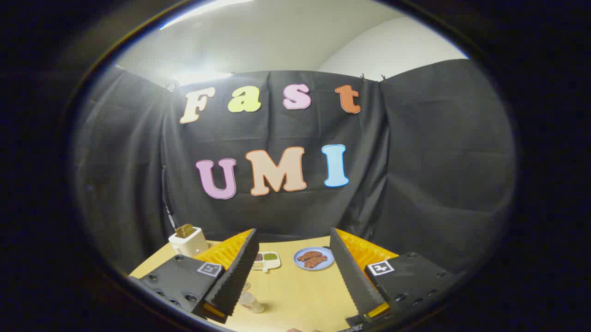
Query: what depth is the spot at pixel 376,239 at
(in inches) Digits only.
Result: 37.1
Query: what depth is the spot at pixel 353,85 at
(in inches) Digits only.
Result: 37.2
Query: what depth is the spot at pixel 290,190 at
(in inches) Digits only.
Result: 36.3
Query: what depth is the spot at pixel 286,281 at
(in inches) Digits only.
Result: 18.2
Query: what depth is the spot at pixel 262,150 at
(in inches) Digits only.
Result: 35.3
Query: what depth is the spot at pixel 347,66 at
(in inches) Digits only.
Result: 50.8
